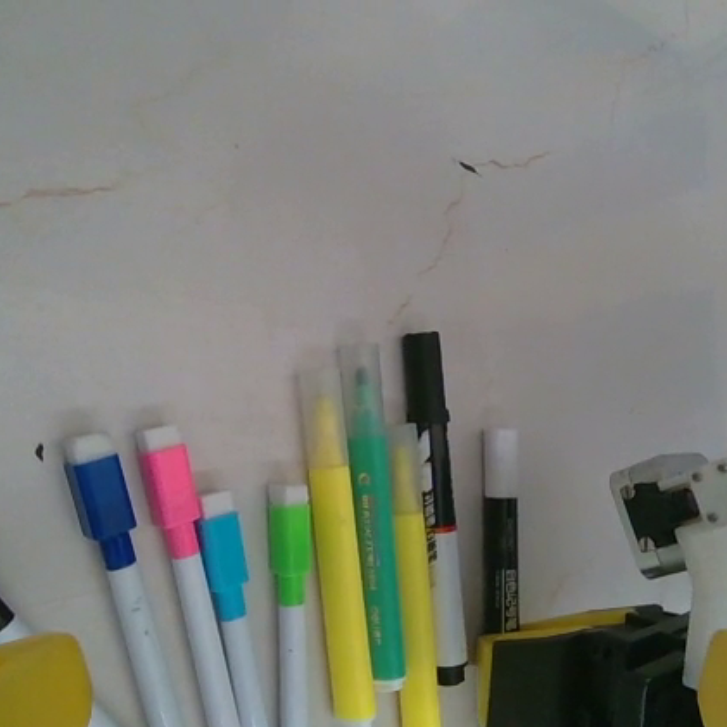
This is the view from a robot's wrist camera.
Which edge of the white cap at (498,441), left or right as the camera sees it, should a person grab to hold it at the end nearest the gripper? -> left
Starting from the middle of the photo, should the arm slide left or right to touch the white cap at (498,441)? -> right
